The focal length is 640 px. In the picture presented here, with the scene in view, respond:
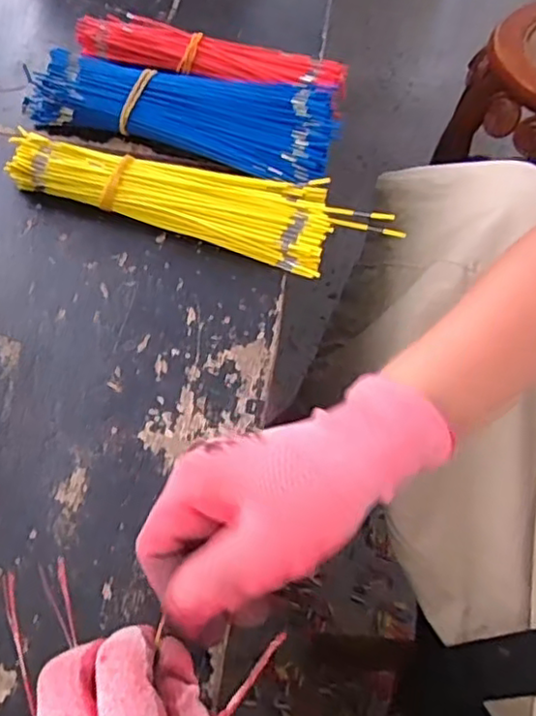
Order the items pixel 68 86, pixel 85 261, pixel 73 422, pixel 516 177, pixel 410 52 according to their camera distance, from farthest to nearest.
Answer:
pixel 410 52, pixel 516 177, pixel 68 86, pixel 85 261, pixel 73 422

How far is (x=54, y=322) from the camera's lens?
0.402m

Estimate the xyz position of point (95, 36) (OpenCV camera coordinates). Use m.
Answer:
(-0.158, -0.295, 0.536)

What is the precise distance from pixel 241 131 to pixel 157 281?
142 mm

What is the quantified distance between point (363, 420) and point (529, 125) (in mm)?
755

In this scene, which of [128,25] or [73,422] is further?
[128,25]

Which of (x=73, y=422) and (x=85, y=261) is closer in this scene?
(x=73, y=422)

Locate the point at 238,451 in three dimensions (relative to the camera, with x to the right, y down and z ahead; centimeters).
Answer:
(-1.5, 3.9, 28.6)

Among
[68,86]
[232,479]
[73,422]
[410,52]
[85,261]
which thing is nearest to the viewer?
[232,479]

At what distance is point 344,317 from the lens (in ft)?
2.040

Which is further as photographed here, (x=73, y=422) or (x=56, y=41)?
(x=56, y=41)

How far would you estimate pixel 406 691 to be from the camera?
1.604 feet

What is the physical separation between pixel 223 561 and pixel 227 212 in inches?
9.88

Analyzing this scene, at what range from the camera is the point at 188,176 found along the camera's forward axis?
45.0cm

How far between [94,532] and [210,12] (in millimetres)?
532

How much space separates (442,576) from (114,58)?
0.488m

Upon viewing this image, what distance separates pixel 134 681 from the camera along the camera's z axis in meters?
0.235

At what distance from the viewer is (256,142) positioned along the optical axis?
474 millimetres

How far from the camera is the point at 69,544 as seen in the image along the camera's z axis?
33.1 cm

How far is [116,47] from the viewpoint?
53.3cm

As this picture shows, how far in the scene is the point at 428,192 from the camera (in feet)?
1.875

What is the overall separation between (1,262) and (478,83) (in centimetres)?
77.1

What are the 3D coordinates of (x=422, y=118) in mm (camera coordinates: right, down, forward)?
(315, -515, 1384)
